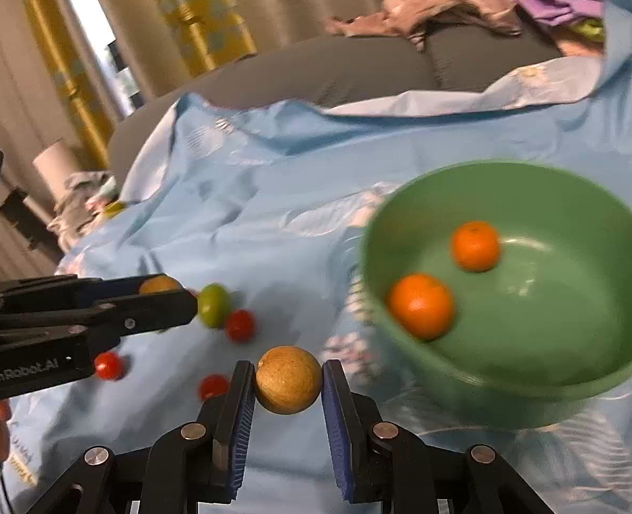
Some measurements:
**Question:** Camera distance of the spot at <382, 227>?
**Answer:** Maybe 8.8 in.

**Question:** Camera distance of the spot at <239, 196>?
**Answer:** Maybe 18.1 in.

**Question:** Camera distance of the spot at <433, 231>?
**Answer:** Maybe 10.2 in.

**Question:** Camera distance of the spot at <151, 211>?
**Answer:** Maybe 21.8 in.

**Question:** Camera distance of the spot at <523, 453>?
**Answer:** Maybe 5.2 in.

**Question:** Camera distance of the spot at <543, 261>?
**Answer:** Maybe 8.8 in.

